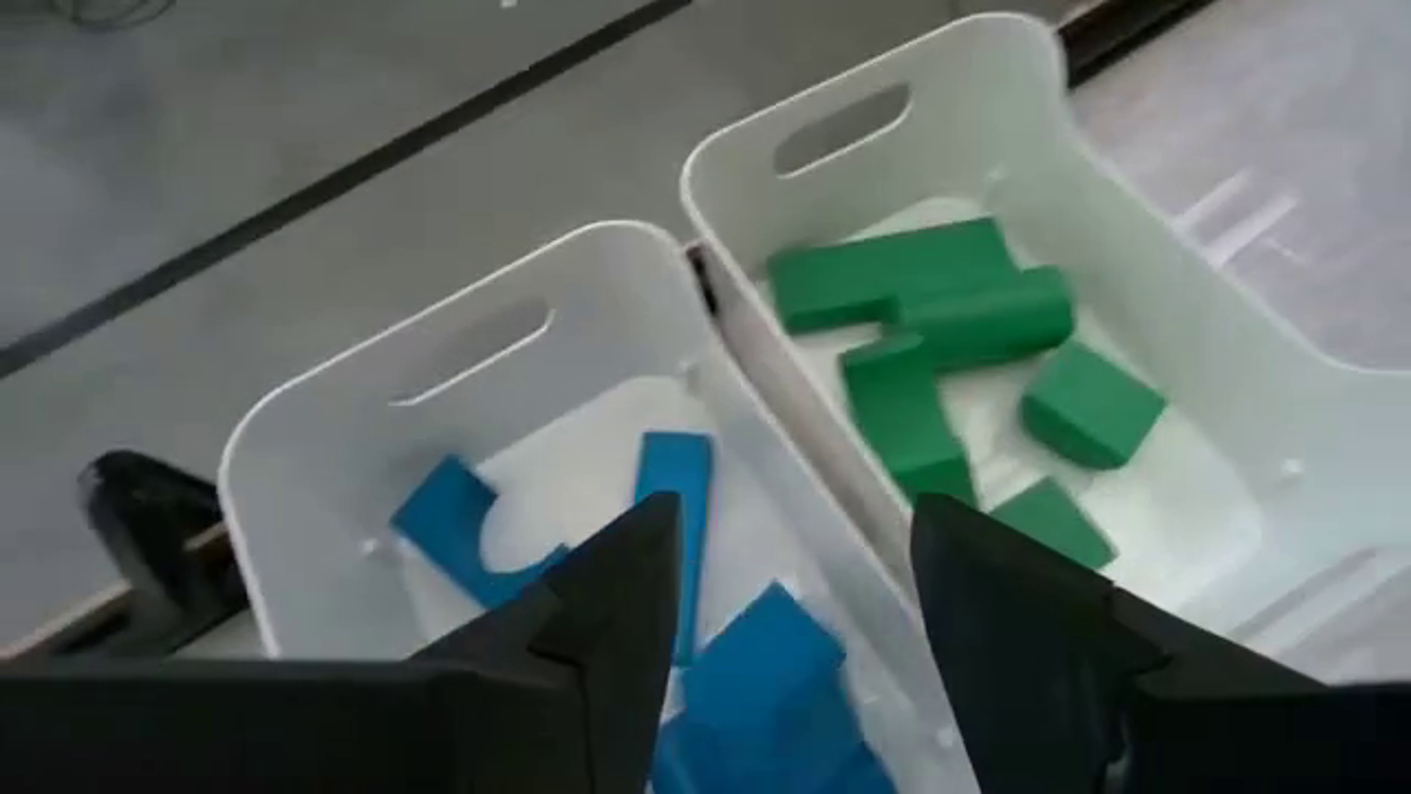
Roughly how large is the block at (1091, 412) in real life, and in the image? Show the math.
Actual size ≈ 3.8 cm
Edges: (1037, 376), (1140, 445)
Size in the image = √((1140 - 1037)² + (445 - 376)²) = 124 px
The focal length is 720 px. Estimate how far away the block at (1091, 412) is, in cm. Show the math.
Distance = focal length × actual size / size in the image = 720 × 3.8 / 124 = 22.1 cm
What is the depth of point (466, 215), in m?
1.451
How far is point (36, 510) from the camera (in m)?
1.242
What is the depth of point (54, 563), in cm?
118.9
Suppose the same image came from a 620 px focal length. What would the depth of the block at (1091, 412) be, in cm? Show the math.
Distance = focal length × actual size / size in the image = 620 × 3.8 / 124 = 19.0 cm
